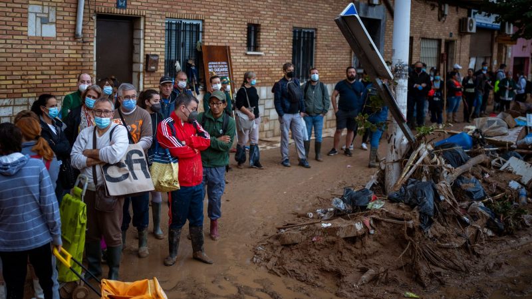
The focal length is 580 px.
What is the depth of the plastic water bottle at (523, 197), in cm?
890.6
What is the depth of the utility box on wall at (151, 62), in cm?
1155.5
